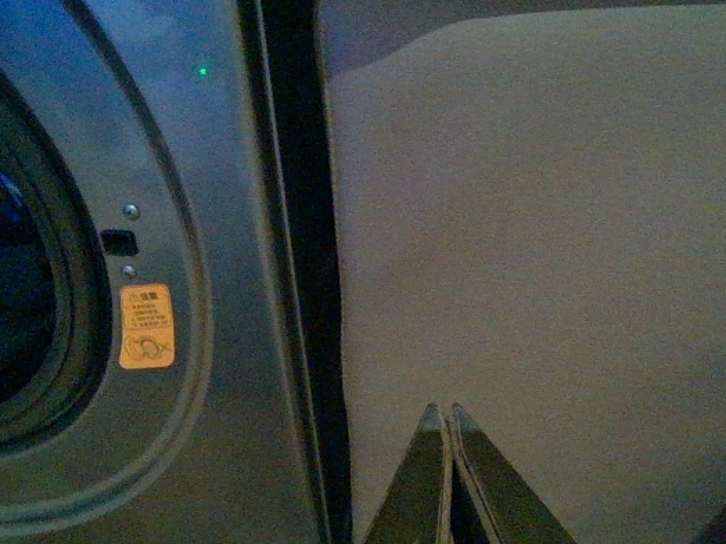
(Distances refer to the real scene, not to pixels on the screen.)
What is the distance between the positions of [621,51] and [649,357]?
0.595ft

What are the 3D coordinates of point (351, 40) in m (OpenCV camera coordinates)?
(-0.005, -0.110, 0.267)

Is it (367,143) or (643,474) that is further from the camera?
(643,474)

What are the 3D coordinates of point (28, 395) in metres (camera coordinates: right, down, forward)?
(-0.238, 0.088, 0.396)

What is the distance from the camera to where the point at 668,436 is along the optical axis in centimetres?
35.6

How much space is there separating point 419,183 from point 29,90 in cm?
19.8

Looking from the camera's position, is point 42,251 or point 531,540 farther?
point 42,251

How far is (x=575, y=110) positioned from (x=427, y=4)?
0.086 metres

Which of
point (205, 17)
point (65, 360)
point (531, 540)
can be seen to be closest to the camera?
point (531, 540)

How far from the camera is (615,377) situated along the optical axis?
338 mm

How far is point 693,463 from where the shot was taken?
365mm

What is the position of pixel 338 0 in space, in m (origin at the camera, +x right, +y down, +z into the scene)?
(-0.011, -0.126, 0.261)

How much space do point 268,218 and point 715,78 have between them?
22.8 cm

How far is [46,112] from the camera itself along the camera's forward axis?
0.930 ft

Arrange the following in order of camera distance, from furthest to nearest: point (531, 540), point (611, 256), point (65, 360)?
point (65, 360) > point (611, 256) > point (531, 540)

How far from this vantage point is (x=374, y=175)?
298mm

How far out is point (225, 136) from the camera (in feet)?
0.906

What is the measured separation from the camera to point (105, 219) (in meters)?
0.312

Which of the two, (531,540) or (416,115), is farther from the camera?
(416,115)

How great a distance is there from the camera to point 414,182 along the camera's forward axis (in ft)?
0.966

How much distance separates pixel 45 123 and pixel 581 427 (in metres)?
0.365

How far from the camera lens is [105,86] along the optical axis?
271mm

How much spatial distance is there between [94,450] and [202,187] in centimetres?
24.0
